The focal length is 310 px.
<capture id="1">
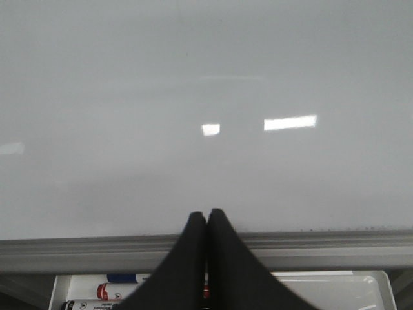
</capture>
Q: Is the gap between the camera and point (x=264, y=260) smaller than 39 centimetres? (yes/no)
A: yes
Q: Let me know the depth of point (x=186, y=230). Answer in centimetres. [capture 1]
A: about 9.6 centimetres
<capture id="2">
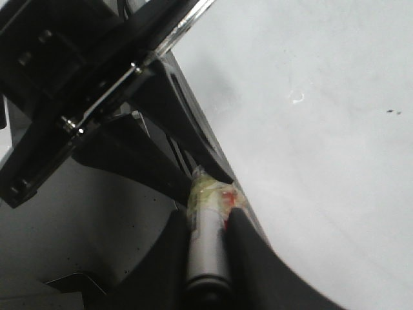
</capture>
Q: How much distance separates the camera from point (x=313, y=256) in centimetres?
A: about 19.9 centimetres
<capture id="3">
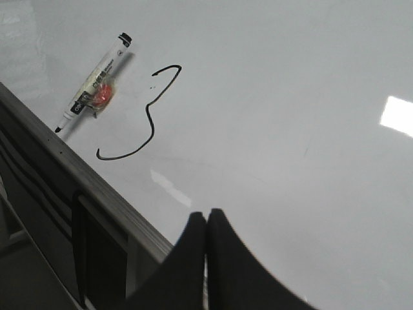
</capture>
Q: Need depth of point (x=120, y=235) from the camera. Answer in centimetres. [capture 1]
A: about 19.8 centimetres
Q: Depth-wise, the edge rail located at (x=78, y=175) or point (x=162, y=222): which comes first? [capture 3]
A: point (x=162, y=222)
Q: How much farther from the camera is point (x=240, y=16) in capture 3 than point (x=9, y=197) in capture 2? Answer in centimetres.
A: 17.3 centimetres
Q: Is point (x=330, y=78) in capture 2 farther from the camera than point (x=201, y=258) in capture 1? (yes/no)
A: yes
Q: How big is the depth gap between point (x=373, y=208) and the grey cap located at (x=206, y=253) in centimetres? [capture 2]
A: about 9.6 centimetres
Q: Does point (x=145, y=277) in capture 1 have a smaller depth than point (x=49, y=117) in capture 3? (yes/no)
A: yes
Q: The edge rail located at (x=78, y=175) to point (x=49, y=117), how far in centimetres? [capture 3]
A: about 11.6 centimetres
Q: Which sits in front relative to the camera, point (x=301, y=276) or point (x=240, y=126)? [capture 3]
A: point (x=301, y=276)
